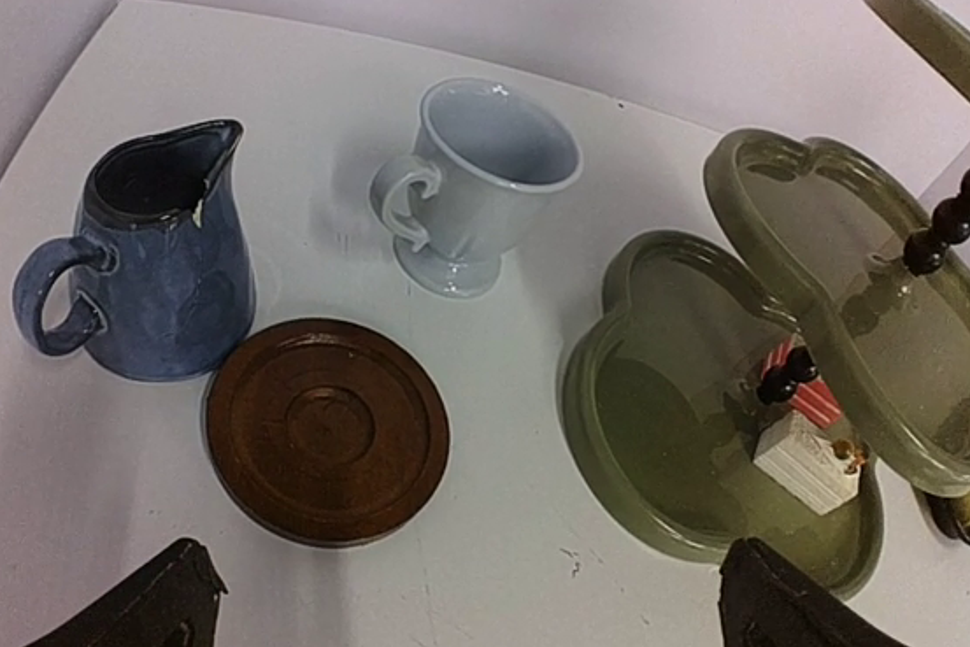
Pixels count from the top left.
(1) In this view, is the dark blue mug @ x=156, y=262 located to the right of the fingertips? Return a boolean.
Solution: False
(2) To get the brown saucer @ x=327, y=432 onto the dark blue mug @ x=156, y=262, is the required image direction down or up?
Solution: Up.
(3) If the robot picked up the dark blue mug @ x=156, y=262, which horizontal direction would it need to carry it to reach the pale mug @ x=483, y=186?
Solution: Right.
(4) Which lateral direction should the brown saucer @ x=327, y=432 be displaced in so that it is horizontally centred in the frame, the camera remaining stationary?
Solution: Right.
